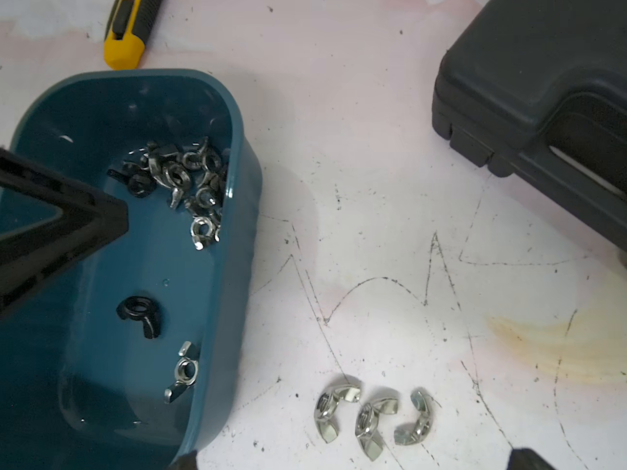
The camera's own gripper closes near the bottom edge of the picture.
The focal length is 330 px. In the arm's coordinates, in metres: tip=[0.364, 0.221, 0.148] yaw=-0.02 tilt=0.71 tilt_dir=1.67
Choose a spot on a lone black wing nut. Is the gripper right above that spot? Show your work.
Lone black wing nut: at (139, 309)
Spot straight below the gripper: (373, 415)
Gap right in the image ~ -0.177 m
Gap up in the image ~ 0.066 m
Image right, in the arm's axes = (cos(yaw), sin(yaw)) = (cos(-0.02), sin(-0.02)) = (1.000, -0.020)
Image up, in the arm's axes = (-sin(yaw), cos(yaw)) = (0.020, 1.000)
Move = gap right * image right + gap up * image up = -0.177 * (1.000, -0.020) + 0.066 * (0.020, 1.000) = (-0.176, 0.070) m
New position = tip + move = (0.364, 0.221) + (-0.176, 0.070) = (0.188, 0.291) m
Length of the move = sqrt((-0.176)**2 + 0.070**2) = 0.189 m
Lined up (within 0.02 m)? 0.189 >= 0.02, so no
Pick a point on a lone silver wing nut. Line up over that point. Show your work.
Lone silver wing nut: at (185, 373)
Spot straight below the gripper: (373, 415)
Gap right in the image ~ -0.138 m
Gap up in the image ~ 0.023 m
Image right, in the arm's axes = (cos(yaw), sin(yaw)) = (cos(-0.02), sin(-0.02)) = (1.000, -0.020)
Image up, in the arm's axes = (-sin(yaw), cos(yaw)) = (0.020, 1.000)
Move = gap right * image right + gap up * image up = -0.138 * (1.000, -0.020) + 0.023 * (0.020, 1.000) = (-0.138, 0.026) m
New position = tip + move = (0.364, 0.221) + (-0.138, 0.026) = (0.226, 0.247) m
Length of the move = sqrt((-0.138)**2 + 0.026**2) = 0.140 m
Lined up already (within 0.02 m)? 0.140 >= 0.02, so no
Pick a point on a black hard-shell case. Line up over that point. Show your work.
Black hard-shell case: at (623, 147)
Spot straight below the gripper: (373, 415)
Gap right in the image ~ 0.151 m
Gap up in the image ~ 0.146 m
Image right, in the arm's axes = (cos(yaw), sin(yaw)) = (cos(-0.02), sin(-0.02)) = (1.000, -0.020)
Image up, in the arm's axes = (-sin(yaw), cos(yaw)) = (0.020, 1.000)
Move = gap right * image right + gap up * image up = 0.151 * (1.000, -0.020) + 0.146 * (0.020, 1.000) = (0.154, 0.143) m
New position = tip + move = (0.364, 0.221) + (0.154, 0.143) = (0.518, 0.364) m
Length of the move = sqrt(0.154**2 + 0.143**2) = 0.210 m
Lined up already (within 0.02 m)? 0.210 >= 0.02, so no
